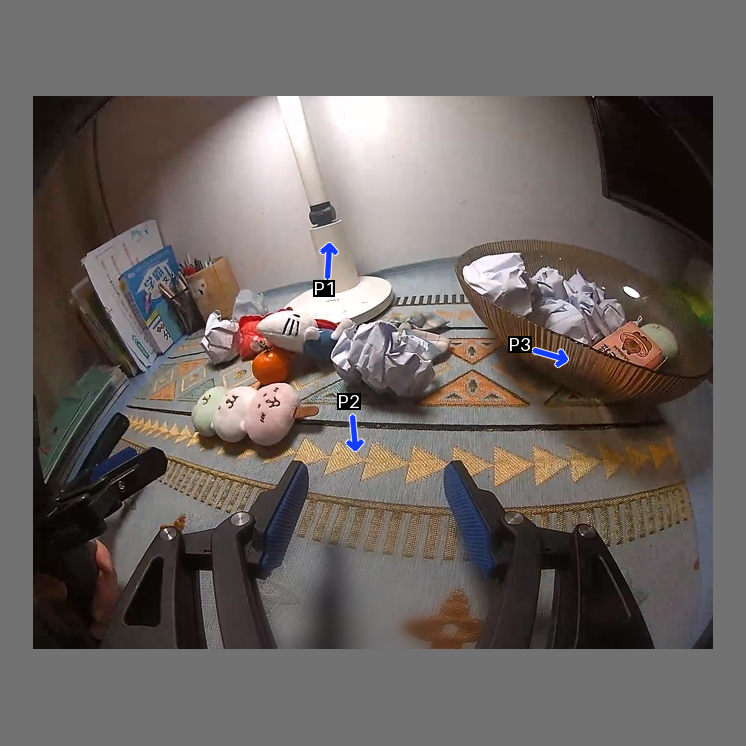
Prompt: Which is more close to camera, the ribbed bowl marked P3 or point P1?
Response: the ribbed bowl marked P3

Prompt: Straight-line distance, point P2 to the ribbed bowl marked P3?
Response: ~0.142 m

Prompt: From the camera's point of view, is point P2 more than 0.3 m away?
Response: no

